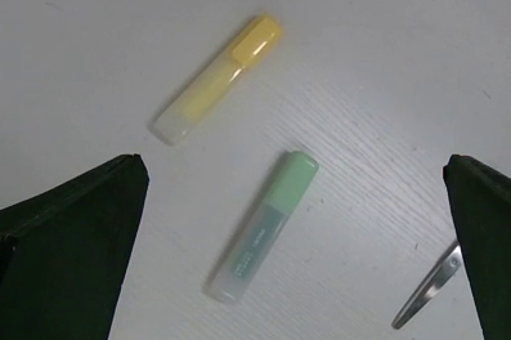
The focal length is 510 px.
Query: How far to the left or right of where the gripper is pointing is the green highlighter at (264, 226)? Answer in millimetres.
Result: Left 30 mm
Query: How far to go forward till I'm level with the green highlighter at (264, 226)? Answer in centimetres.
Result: 8.0 cm
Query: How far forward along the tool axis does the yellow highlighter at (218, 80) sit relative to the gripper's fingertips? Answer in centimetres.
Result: 16.4 cm
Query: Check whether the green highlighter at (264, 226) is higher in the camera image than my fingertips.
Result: No
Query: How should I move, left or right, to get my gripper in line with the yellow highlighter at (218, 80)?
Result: Left
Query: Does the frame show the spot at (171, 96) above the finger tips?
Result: Yes
